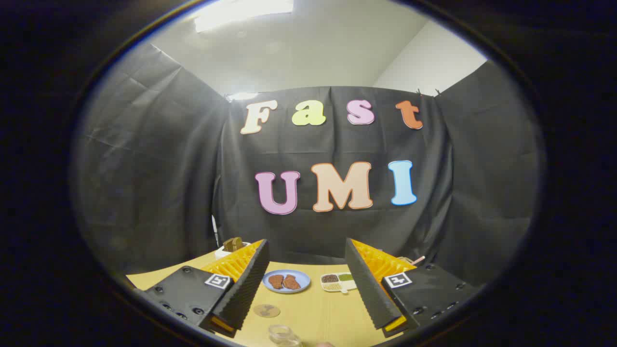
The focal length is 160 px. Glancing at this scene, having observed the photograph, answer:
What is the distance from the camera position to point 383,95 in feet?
2.810

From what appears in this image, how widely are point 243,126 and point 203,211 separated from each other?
2.443 feet

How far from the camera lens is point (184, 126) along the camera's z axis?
0.701 meters

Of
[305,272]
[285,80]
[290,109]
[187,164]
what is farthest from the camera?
[285,80]

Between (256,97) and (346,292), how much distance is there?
59.54 inches

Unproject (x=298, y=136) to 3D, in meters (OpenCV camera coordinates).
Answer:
(-0.079, -0.305, 0.929)

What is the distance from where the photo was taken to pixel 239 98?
1121 mm

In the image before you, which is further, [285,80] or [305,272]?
[285,80]

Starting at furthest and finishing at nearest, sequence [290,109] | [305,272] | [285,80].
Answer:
1. [285,80]
2. [290,109]
3. [305,272]

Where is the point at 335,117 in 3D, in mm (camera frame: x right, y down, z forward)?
(149, -438, 898)

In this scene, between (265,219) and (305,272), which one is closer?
(305,272)

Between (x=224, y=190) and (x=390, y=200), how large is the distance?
3.443 ft

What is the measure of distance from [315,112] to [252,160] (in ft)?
1.794

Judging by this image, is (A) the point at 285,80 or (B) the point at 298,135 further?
(A) the point at 285,80

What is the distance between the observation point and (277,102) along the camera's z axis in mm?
1003

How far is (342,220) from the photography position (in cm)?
82.9

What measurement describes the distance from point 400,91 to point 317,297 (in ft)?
4.709

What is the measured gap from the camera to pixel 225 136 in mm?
1044

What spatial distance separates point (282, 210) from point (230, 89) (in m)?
1.631

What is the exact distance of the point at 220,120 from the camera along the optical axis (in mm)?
1043

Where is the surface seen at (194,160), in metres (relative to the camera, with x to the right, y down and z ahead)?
(-0.753, -0.144, 0.809)

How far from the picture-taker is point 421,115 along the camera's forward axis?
31.04 inches

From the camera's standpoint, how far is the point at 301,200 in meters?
0.885
